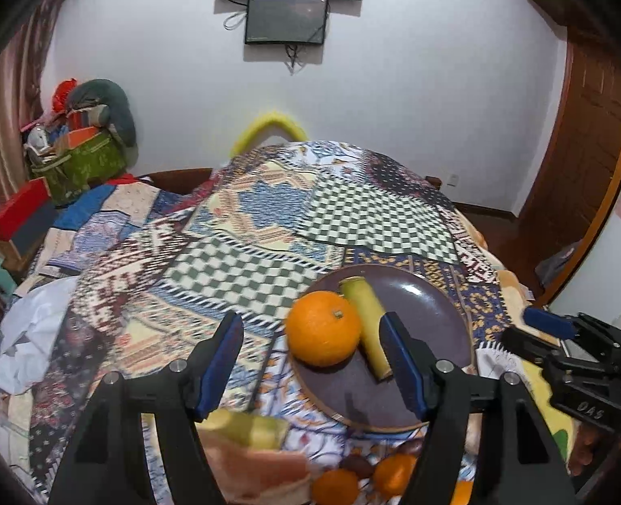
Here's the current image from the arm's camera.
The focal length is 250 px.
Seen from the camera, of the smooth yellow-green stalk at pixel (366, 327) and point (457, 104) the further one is point (457, 104).
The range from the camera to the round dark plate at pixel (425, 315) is 25.4 cm.
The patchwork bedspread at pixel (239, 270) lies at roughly 29.9 cm from the camera.
